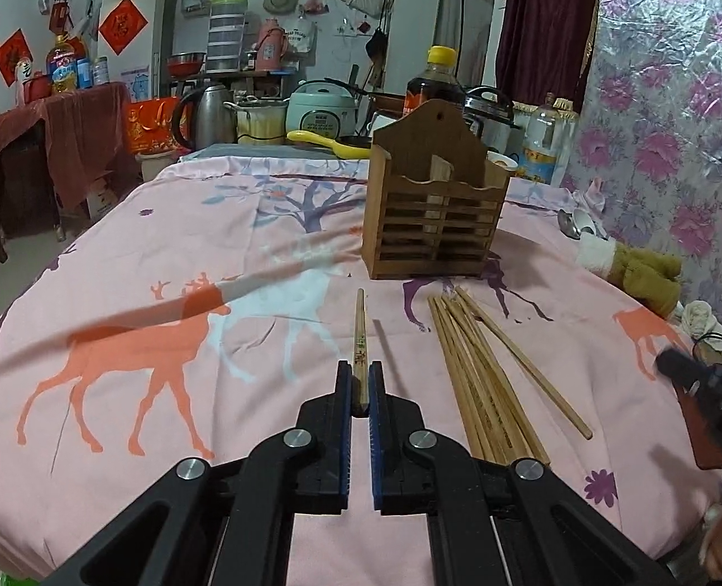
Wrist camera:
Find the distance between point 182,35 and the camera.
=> around 175.5 cm
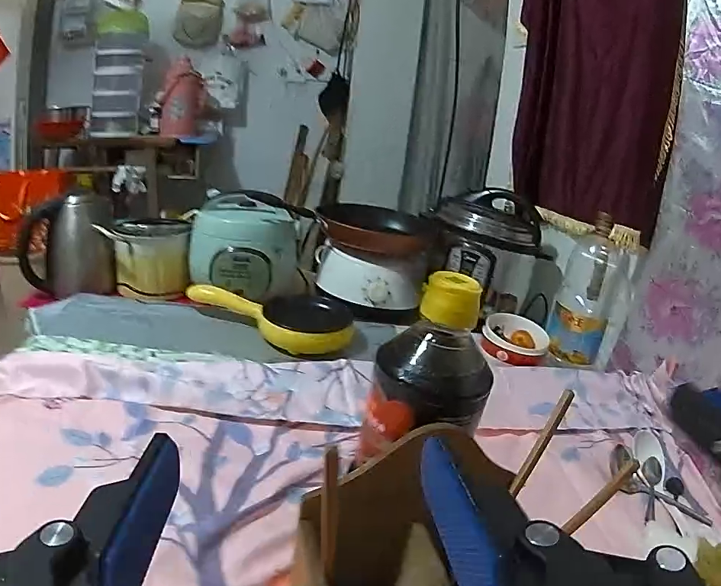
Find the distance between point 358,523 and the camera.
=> around 24.6 cm
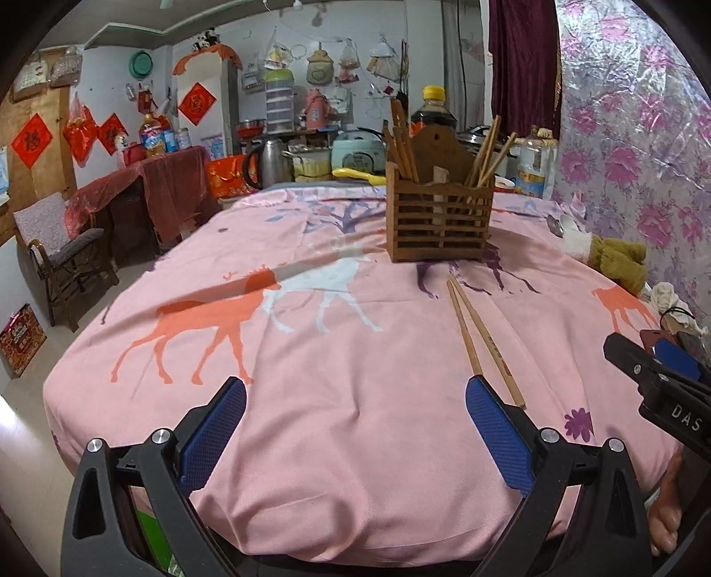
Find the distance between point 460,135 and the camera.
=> around 92.8 cm
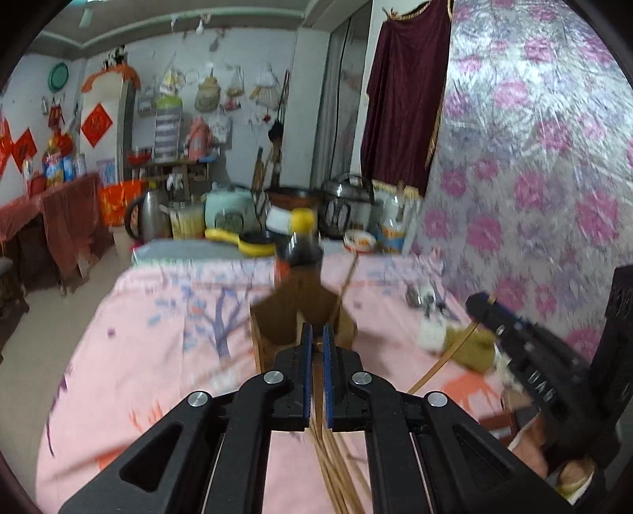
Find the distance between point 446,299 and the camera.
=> around 67.6 cm
